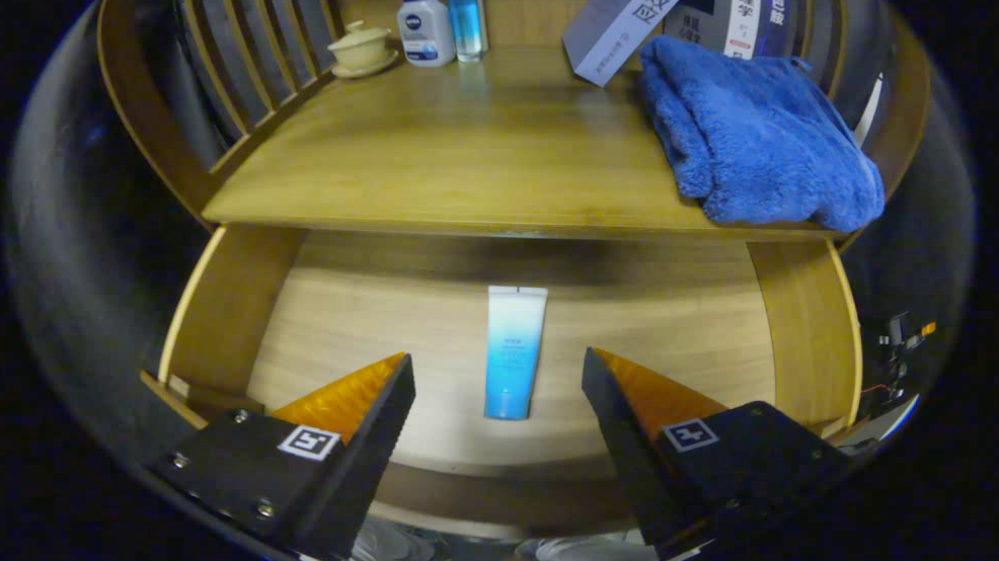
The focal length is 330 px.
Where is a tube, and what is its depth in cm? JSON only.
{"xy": [516, 349], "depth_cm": 23.7}
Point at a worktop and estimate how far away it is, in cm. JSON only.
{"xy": [452, 152], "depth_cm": 22.4}
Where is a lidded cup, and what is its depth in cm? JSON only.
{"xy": [362, 47], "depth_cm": 29.8}
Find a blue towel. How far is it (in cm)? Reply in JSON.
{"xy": [755, 130], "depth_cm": 13.9}
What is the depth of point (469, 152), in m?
0.223
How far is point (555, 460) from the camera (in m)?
0.195
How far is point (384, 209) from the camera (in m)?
0.194
